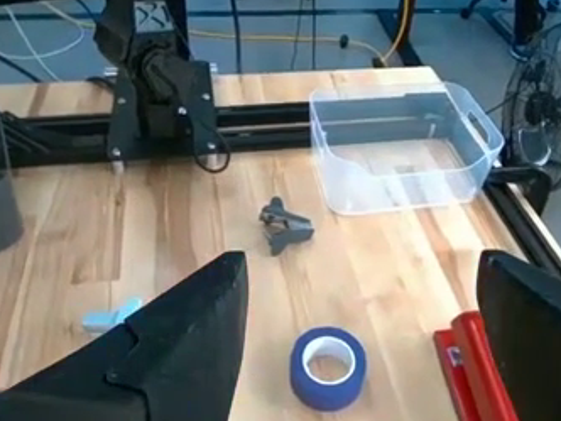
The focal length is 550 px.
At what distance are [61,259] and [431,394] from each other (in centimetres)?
36.4

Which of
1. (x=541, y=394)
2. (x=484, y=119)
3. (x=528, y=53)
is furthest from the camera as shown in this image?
(x=528, y=53)

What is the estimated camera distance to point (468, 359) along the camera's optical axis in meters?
0.423

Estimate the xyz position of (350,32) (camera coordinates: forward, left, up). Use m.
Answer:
(2.859, -0.380, 0.954)

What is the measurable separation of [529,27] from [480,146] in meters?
2.375

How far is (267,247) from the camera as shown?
0.562 metres

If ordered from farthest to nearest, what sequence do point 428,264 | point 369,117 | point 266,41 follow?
1. point 266,41
2. point 369,117
3. point 428,264

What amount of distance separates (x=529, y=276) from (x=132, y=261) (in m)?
0.494

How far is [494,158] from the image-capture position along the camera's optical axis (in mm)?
583

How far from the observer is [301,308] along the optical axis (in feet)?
1.670

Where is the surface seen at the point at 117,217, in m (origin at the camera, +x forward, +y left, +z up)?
(0.589, 0.170, -0.006)

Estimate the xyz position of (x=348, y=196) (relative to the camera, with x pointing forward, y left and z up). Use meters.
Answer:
(0.590, -0.076, 0.015)

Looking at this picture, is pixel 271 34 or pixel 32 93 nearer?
pixel 32 93

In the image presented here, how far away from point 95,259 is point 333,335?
247 mm

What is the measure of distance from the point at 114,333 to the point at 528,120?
1.843 meters

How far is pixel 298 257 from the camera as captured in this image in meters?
0.553

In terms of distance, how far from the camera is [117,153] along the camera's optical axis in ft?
2.075

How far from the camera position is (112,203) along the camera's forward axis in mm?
604

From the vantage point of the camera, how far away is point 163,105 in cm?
62.9

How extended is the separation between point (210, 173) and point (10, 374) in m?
0.289

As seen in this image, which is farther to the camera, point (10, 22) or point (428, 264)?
point (10, 22)

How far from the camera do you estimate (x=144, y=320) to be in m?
0.076

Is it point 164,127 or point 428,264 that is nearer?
point 428,264
